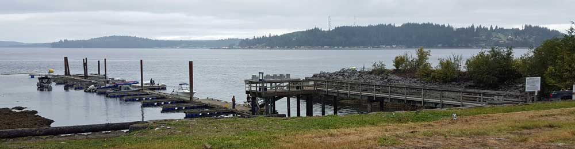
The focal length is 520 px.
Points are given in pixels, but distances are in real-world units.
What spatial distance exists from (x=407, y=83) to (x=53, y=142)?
44.7 meters

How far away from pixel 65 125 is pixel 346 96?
22018 millimetres

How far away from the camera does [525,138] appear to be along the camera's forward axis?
45.0ft

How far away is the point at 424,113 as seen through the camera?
21094mm

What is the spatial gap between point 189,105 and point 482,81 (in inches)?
1100

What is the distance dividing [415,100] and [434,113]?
874 centimetres

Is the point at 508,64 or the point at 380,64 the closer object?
the point at 508,64

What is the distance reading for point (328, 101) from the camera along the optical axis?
2096 inches

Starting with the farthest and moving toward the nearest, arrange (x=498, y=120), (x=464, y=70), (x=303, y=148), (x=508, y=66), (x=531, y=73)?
(x=464, y=70), (x=508, y=66), (x=531, y=73), (x=498, y=120), (x=303, y=148)

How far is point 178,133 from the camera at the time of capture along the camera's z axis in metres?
17.4

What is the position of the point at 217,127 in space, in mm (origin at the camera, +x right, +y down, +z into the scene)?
(-2583, 1940, 18922)

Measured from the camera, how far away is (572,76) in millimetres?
34188

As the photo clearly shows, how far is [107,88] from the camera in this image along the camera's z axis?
68.3 metres

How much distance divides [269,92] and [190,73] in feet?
58.8

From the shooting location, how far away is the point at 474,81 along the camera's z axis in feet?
170

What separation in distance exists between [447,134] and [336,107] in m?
21.4

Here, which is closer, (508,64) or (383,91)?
(383,91)

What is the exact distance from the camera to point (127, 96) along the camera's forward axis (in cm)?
6066

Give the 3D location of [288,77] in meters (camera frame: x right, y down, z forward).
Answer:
(0.06, 0.25, 38.09)

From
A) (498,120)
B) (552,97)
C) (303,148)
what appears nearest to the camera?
(303,148)

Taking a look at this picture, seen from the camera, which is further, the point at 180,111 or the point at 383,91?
the point at 180,111

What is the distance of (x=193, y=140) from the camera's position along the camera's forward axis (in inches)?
597

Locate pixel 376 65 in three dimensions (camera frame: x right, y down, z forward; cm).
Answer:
(1260, -131, 7319)
